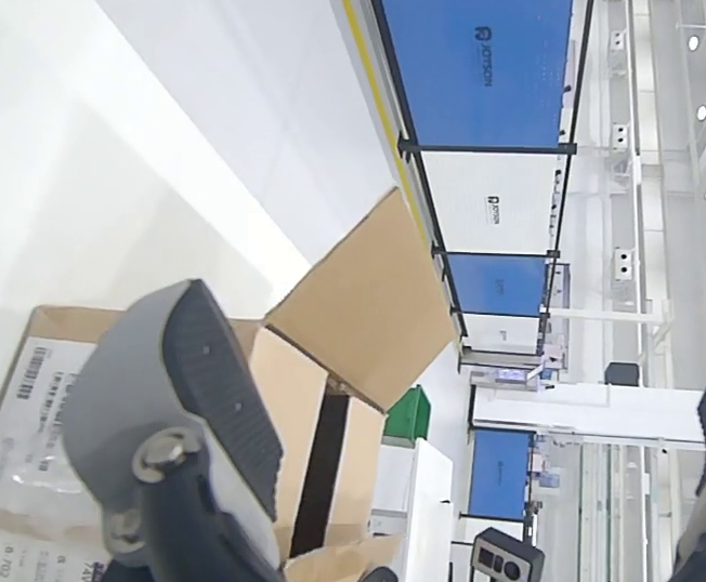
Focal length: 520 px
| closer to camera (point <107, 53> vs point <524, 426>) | Point <107, 53>. |
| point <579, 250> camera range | 685cm. |
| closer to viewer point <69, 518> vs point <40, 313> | Point <69, 518>. |
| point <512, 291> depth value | 494cm. |
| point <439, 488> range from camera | 211cm. |
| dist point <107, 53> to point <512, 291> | 485cm. |
